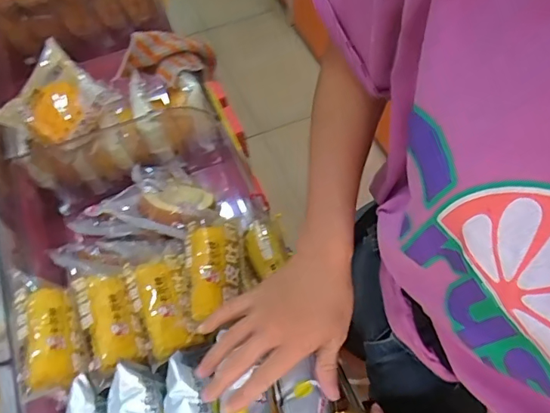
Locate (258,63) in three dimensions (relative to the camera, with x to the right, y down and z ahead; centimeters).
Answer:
(-6.6, -55.5, 192.5)

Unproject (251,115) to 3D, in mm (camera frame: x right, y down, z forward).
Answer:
(-84, -330, 1792)

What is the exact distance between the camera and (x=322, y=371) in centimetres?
41.7

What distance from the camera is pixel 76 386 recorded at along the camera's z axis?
0.451m

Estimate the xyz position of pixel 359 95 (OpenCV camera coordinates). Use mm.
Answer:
(80, -105, 467)

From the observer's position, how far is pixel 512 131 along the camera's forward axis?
0.245m

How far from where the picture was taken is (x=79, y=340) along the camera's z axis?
49.8cm

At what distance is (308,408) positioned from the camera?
437 mm

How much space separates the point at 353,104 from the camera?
465mm

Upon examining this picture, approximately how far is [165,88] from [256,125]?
1.041m

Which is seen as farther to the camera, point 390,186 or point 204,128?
point 204,128

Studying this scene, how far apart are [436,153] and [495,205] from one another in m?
0.044

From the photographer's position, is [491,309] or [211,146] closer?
[491,309]

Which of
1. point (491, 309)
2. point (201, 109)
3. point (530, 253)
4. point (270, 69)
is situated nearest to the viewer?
point (530, 253)

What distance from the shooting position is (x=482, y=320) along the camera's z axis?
306 millimetres

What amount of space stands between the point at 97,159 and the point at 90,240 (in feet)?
0.422

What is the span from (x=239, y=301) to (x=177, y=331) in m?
0.102

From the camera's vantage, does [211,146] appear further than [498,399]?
Yes

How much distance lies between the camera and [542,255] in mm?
251

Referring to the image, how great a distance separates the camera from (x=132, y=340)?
1.606 feet

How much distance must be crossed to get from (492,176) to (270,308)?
8.96 inches

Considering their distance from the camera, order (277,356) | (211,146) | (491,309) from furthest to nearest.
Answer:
1. (211,146)
2. (277,356)
3. (491,309)

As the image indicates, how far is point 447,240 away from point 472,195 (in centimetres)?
3.7
